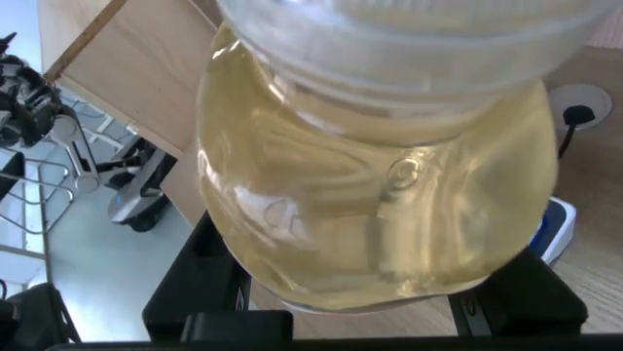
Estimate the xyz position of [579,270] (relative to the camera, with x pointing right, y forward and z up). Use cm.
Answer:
(22.6, 26.6, -8.2)

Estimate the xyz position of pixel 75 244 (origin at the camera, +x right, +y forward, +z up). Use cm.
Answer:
(-155.0, 207.5, -46.7)

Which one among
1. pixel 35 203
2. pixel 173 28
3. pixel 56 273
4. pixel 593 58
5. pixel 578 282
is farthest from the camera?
pixel 35 203

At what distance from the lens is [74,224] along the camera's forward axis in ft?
7.240

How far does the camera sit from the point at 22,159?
88.87 inches

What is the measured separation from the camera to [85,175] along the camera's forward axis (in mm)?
1556

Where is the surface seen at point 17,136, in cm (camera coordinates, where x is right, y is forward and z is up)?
(-109.1, 117.2, 13.4)

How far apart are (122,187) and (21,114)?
0.669 m

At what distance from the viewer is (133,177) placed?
5.635 feet

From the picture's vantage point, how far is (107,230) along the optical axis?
6.466ft

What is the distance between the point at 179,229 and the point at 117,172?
46.0 cm

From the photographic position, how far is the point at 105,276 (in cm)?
175.8

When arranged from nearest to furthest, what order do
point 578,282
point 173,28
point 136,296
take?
point 578,282 → point 173,28 → point 136,296

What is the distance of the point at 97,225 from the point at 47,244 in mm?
581

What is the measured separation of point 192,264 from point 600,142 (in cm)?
38.2

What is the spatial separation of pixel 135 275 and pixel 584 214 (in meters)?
1.851

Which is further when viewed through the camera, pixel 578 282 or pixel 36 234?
pixel 36 234

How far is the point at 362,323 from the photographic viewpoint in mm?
332

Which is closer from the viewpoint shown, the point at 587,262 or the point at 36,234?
the point at 587,262

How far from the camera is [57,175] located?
2.605m

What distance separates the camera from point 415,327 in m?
0.305

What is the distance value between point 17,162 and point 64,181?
1.226 feet
